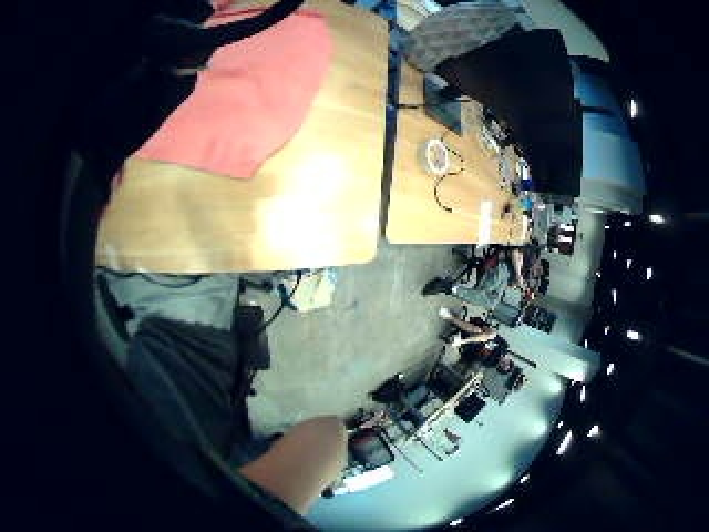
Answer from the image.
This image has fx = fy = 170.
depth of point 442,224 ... 22.3 in
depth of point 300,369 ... 47.0 in
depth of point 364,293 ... 54.4 in
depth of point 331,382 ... 53.3 in
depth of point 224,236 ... 9.8 in
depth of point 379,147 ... 13.8 in
